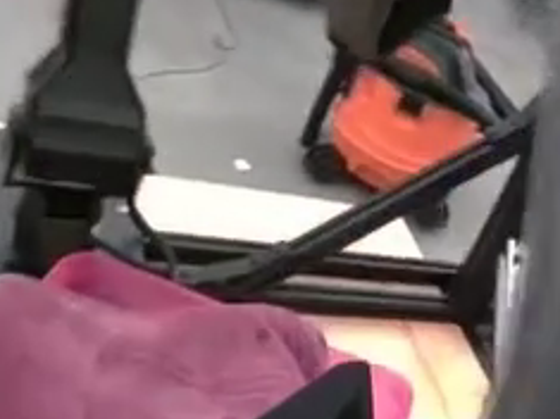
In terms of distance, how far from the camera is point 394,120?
102.76 inches

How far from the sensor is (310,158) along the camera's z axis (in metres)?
2.946

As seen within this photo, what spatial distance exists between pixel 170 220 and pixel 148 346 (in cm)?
28.1

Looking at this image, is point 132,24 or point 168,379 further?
point 132,24

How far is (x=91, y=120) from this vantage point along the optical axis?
21.13 inches

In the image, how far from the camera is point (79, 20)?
51.7cm

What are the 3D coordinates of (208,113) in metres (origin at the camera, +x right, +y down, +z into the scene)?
(-0.237, -0.346, 2.968)

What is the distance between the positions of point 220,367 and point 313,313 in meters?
0.238

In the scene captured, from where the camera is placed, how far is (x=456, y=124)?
2.523 meters

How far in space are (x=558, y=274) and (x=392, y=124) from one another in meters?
2.560

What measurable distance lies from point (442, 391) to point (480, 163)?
0.201 metres

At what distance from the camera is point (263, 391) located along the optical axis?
1.471 feet

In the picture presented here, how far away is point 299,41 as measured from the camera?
3846 millimetres

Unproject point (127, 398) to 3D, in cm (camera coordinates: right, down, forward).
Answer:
(-7.9, 10.3, 44.1)

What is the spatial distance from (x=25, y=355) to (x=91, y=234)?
0.153m

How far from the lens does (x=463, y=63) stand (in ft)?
8.283

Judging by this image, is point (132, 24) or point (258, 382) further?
point (132, 24)

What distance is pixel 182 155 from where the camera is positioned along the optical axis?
267.9 centimetres

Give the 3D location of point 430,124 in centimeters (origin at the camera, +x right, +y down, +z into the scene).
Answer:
(50.0, -28.4, 255.3)

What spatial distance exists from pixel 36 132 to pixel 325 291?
278 millimetres
